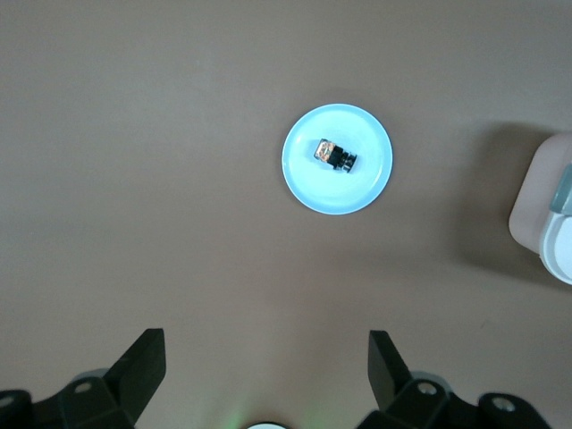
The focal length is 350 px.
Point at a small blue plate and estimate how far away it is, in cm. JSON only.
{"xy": [357, 186], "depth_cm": 60.6}
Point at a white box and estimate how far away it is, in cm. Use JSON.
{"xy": [547, 210], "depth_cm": 47.6}
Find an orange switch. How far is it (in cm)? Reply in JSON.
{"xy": [334, 155], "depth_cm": 57.0}
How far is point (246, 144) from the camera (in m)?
0.613
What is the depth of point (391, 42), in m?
0.565
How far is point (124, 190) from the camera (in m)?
0.644
